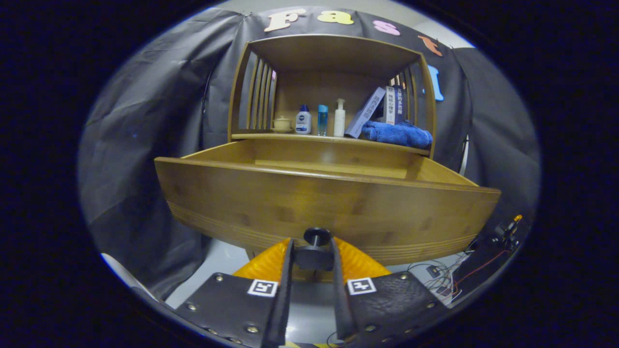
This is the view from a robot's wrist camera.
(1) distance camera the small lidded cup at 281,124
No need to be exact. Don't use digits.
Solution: Six hundred five millimetres.
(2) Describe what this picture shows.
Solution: A gripper with orange fingers is at the black knob of an open wooden drawer, below a shelf holding bottles, boxes and a blue towel.
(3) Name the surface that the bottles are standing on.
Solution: The bottles are standing on a wooden shelf.
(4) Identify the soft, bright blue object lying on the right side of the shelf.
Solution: It is a blue towel.
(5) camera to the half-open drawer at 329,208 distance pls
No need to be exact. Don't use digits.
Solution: One hundred forty-eight millimetres.
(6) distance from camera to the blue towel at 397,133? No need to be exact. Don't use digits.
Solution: Three hundred twenty-six millimetres.
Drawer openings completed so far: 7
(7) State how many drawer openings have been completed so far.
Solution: 7 drawer openings
